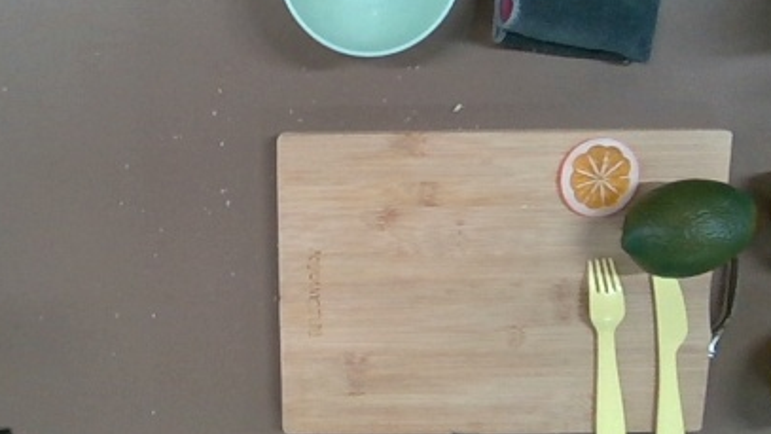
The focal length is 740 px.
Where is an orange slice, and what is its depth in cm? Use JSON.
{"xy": [599, 171], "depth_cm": 52.6}
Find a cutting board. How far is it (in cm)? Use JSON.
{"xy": [436, 319], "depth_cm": 55.5}
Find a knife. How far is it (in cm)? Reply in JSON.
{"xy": [667, 294], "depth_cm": 54.3}
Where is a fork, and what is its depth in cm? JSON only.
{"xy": [609, 309], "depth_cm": 53.8}
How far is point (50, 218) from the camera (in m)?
0.565
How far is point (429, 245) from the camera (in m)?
0.544
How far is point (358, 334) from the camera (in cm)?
56.0
